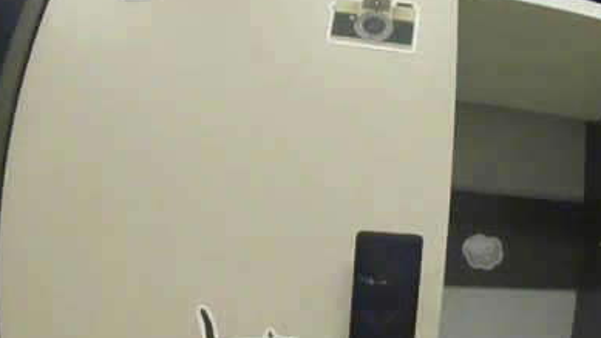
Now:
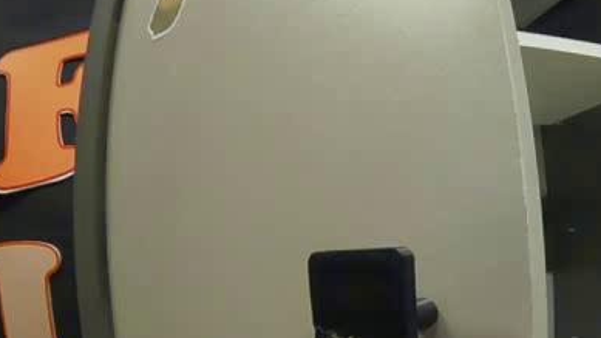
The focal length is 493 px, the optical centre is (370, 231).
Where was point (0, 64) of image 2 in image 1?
hidden
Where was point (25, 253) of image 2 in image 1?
hidden
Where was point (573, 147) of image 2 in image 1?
out of view
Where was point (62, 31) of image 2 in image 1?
out of view
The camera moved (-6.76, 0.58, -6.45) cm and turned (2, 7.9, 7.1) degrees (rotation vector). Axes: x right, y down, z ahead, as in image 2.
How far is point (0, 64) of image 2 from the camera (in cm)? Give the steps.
Same point in image 1: hidden, so can't triangulate
Depth ≈ 63.5 cm
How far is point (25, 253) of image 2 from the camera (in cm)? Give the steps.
Same point in image 1: hidden, so can't triangulate
Depth ≈ 63.5 cm
